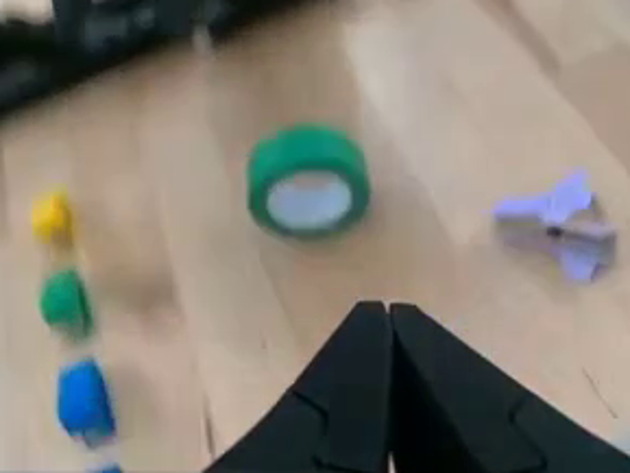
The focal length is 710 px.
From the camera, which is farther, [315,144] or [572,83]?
[572,83]

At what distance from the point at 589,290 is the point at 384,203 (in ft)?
0.370

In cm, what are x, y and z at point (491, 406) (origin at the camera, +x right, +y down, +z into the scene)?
(1.8, 1.7, 7.2)

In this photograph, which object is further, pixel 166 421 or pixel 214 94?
pixel 214 94

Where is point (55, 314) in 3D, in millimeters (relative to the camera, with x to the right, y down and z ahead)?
(-133, 40, 366)

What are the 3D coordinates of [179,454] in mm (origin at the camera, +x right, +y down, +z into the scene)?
(-62, 100, 327)

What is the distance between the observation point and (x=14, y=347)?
0.387 m

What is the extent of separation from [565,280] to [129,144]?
278mm

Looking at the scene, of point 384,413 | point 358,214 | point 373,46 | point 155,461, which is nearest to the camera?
point 384,413

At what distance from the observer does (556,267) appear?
0.332 m

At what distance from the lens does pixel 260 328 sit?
354 mm

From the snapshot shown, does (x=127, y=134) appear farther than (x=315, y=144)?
Yes

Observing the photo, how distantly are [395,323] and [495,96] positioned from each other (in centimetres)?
32.9

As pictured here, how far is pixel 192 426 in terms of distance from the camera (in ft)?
1.094

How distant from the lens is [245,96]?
1.480 feet

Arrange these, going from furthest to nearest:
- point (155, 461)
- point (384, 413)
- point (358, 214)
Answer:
point (358, 214) → point (155, 461) → point (384, 413)

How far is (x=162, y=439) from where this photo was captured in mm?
334

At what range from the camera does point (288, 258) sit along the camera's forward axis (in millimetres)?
373

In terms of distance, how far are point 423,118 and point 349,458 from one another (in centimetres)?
35.8

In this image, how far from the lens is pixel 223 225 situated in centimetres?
39.7

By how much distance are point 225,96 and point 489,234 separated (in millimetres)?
199

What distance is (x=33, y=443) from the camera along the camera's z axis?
1.148 ft

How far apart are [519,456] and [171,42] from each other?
0.481 m
